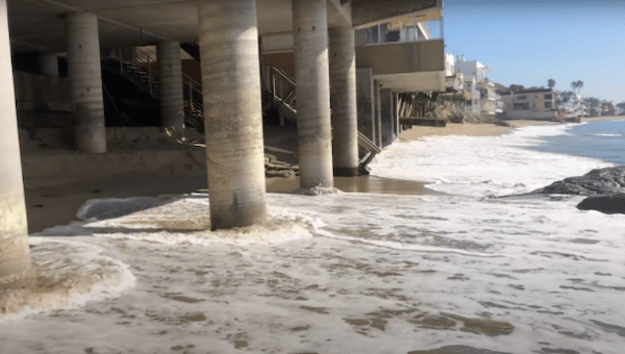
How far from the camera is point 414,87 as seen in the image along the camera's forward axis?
35.5 m

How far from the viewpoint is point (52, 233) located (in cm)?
954

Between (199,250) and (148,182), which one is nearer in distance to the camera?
(199,250)

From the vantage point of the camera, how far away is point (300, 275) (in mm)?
6762

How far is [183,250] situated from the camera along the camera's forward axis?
8.22 m

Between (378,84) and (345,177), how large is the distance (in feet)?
35.7

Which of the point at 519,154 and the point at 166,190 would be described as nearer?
the point at 166,190

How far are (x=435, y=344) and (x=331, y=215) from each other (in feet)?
22.9

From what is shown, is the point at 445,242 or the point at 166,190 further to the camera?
the point at 166,190

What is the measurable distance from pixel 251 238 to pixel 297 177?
1080 cm

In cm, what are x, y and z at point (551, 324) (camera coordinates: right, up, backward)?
(200, -123, -495)

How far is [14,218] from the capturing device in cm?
599

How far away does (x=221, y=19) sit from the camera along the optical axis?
9.28m

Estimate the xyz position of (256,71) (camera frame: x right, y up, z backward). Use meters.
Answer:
(-0.91, 1.72, -9.61)

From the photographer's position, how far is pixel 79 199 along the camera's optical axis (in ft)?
45.8

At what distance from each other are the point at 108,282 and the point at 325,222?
15.9 feet

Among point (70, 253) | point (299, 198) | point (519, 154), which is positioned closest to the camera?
point (70, 253)

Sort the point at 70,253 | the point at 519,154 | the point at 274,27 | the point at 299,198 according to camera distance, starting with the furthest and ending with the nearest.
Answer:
the point at 519,154 > the point at 274,27 > the point at 299,198 > the point at 70,253

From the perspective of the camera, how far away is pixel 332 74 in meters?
19.8

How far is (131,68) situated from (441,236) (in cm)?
2493

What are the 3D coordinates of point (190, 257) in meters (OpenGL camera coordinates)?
(-1.60, -1.06, -7.75)

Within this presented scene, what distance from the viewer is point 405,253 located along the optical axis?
786cm

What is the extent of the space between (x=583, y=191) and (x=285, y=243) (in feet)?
27.6
